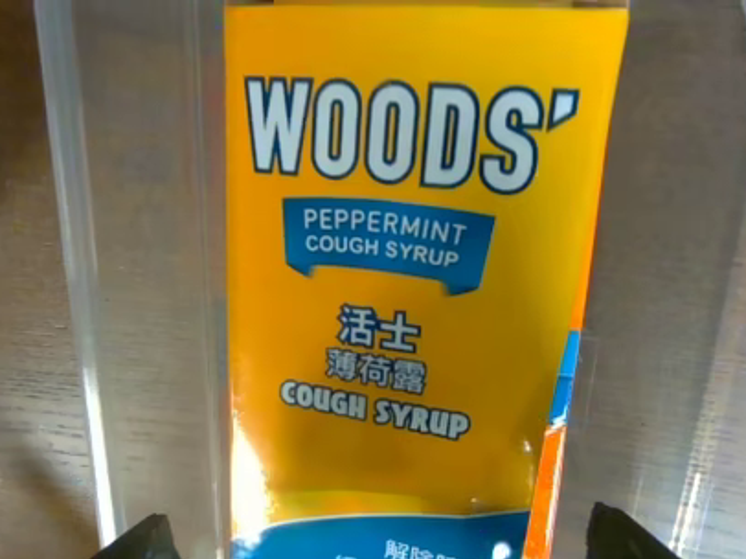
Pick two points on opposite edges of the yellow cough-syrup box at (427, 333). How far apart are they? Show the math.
True size ≈ 5.6 cm
Opposite edges: (230, 333), (576, 333)
Size in the image = 576 - 230 = 346 px
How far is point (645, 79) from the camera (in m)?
0.150
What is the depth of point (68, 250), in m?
0.210
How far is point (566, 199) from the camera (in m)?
0.083
